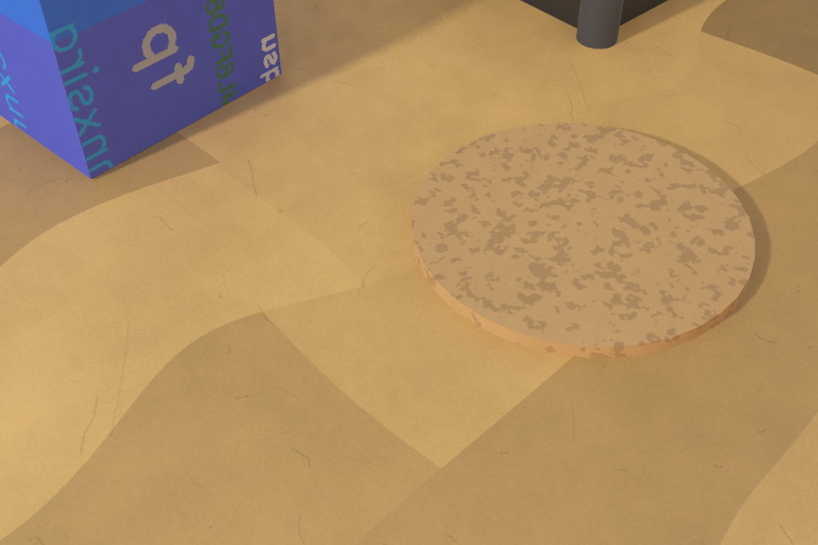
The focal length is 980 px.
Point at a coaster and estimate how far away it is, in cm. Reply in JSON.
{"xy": [583, 240], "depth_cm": 25.4}
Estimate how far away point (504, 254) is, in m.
0.250
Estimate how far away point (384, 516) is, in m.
0.200
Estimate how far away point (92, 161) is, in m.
0.276
